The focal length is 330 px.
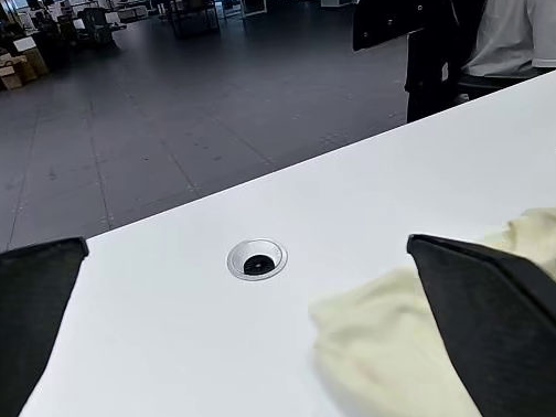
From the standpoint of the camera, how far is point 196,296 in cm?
32.7

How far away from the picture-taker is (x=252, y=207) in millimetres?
450

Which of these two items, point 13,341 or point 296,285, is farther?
point 296,285

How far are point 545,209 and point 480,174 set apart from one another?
0.315 ft

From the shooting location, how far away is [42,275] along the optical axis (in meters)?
0.077

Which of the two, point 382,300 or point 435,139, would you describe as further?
point 435,139

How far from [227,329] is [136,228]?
0.746 feet

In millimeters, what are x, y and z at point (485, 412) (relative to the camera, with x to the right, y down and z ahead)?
(42, 41, 65)

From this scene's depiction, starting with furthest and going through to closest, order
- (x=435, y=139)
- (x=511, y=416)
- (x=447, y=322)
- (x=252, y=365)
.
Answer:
(x=435, y=139) → (x=252, y=365) → (x=447, y=322) → (x=511, y=416)

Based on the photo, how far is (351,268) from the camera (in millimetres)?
333

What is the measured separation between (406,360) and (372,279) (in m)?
0.088

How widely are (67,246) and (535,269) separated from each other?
0.108 metres

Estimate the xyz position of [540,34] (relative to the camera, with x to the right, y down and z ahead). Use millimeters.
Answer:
(774, -510, 1045)

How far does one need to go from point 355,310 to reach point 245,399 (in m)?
0.118

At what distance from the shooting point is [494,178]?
43.9 centimetres

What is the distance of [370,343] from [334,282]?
7.3cm

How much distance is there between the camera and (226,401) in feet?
0.755

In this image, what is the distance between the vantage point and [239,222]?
1.398 ft

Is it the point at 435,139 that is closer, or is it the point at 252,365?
the point at 252,365

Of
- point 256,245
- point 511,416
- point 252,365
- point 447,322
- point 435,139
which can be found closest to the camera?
point 511,416

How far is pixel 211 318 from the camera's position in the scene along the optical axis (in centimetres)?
29.9

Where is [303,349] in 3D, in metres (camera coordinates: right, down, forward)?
(0.021, 0.113, 0.258)

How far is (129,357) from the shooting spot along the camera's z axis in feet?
0.897
